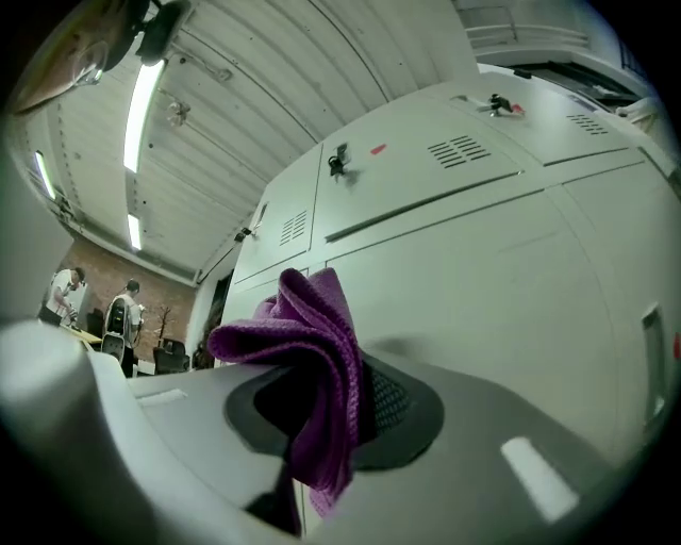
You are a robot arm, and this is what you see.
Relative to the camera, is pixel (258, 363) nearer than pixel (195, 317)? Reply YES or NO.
YES
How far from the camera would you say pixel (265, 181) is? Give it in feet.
5.5
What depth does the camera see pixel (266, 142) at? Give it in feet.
4.1
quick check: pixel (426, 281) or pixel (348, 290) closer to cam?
pixel (426, 281)
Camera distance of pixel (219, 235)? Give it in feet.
8.0
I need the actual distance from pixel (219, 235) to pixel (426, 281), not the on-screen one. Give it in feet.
10.6
